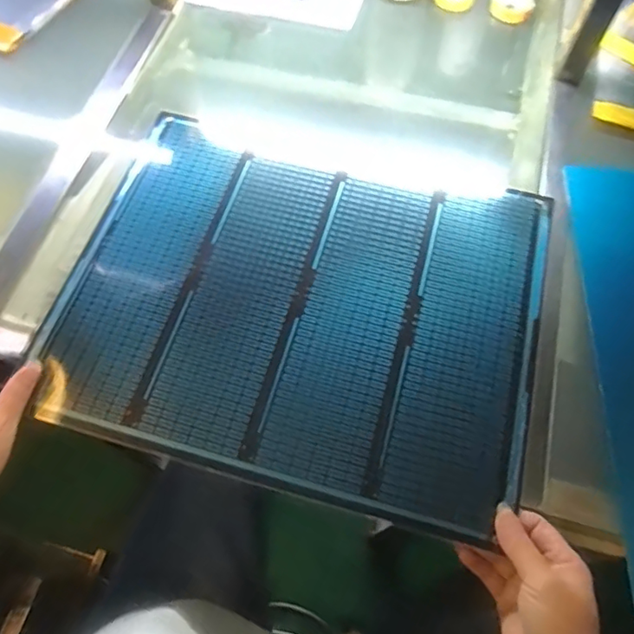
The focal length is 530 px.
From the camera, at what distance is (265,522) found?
650 mm

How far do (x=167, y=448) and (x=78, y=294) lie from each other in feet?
0.574

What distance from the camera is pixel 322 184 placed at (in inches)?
21.99

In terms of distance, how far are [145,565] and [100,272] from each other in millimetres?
329

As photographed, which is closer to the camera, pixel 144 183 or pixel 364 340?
pixel 364 340

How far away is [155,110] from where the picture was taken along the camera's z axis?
613mm

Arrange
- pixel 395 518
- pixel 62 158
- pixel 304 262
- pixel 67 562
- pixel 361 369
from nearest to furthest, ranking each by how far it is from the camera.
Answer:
pixel 395 518
pixel 361 369
pixel 304 262
pixel 62 158
pixel 67 562

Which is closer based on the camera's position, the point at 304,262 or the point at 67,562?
the point at 304,262

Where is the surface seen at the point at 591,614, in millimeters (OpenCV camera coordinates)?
(184, 199, 351)

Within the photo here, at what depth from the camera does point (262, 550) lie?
25.29 inches

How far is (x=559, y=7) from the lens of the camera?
0.696 m

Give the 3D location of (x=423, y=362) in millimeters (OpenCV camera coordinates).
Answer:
(95, 40, 469)

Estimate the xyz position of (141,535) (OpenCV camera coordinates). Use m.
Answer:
(-0.207, 0.258, 0.613)

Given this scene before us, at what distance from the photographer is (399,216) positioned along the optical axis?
54.3 cm

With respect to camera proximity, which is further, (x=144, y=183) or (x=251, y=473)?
(x=144, y=183)

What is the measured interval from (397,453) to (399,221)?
0.774 ft

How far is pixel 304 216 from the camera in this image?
1.780ft

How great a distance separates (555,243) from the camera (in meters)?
0.532

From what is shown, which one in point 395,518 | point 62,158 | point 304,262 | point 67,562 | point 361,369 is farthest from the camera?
point 67,562

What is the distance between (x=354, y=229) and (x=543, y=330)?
0.202 metres

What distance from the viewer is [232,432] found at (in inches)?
17.35

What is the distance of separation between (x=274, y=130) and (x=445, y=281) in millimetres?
285

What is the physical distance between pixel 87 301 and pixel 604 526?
0.487m
